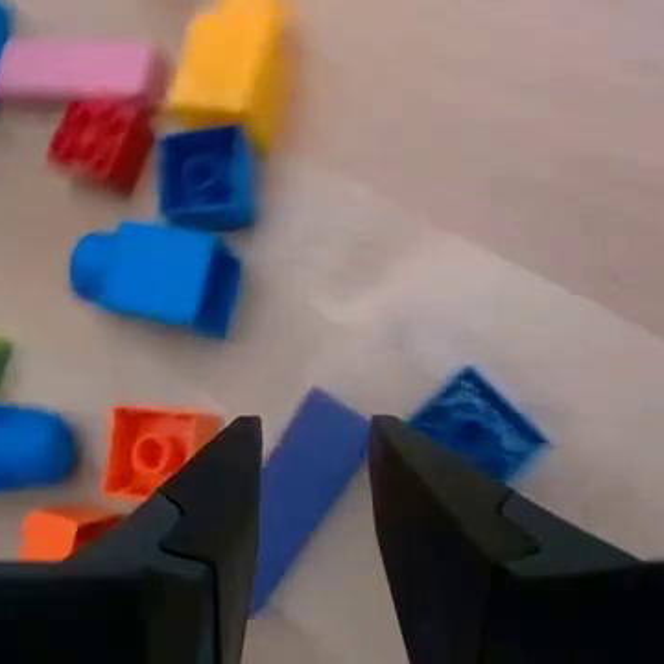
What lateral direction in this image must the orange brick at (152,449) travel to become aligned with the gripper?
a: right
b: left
a: right
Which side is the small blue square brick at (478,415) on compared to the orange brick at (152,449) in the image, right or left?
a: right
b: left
a: right
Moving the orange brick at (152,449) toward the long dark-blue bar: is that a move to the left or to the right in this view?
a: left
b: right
b: right
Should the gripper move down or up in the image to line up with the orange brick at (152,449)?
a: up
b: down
b: down
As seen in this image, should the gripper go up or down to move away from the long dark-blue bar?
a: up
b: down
a: up
